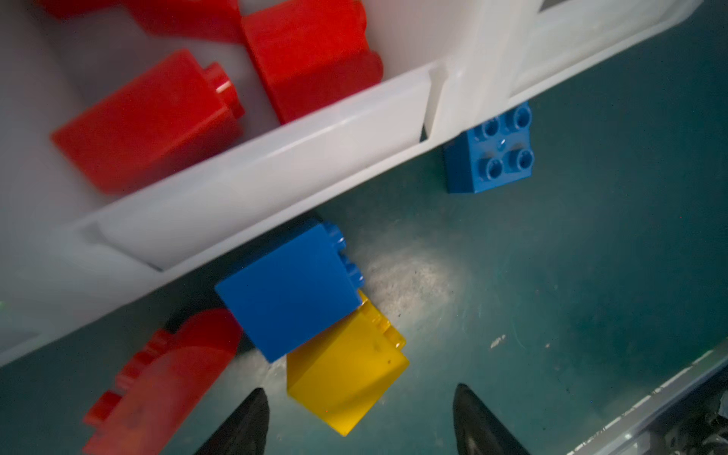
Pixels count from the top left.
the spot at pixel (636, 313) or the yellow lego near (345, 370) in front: yellow lego near (345, 370)
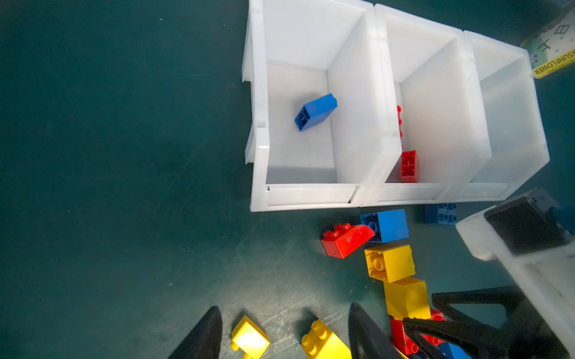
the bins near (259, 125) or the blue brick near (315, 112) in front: bins
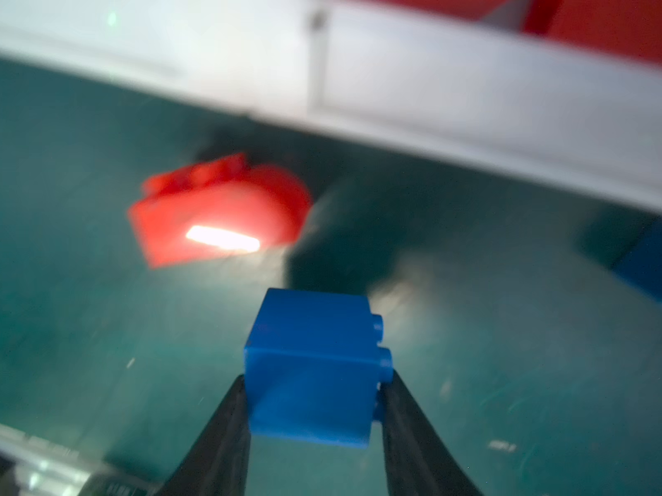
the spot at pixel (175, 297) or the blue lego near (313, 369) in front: blue lego near (313, 369)
